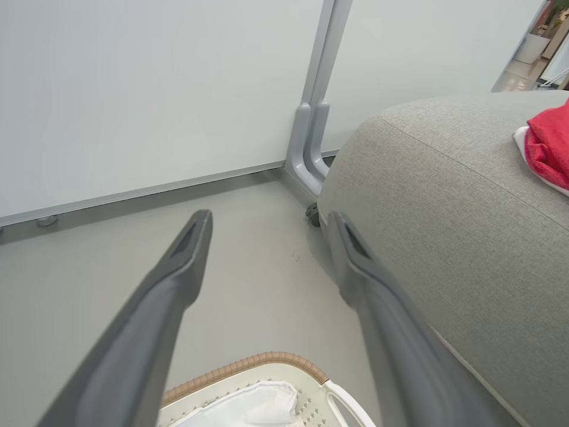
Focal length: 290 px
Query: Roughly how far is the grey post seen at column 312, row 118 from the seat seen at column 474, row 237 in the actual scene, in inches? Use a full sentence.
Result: A string stretched from the grey post seen at column 312, row 118 to the seat seen at column 474, row 237 would measure 18.9 inches.
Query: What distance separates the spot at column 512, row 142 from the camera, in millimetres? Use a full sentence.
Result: The spot at column 512, row 142 lies at roughly 389 millimetres from the camera.
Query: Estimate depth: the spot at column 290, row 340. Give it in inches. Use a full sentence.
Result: The range from the camera to the spot at column 290, row 340 is 19.3 inches.
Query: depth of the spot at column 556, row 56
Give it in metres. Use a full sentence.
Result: In this image, the depth of the spot at column 556, row 56 is roughly 2.852 metres.
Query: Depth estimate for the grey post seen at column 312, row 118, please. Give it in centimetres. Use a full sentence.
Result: In this image, the depth of the grey post seen at column 312, row 118 is roughly 72.1 centimetres.
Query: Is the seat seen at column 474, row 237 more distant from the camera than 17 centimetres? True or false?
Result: true
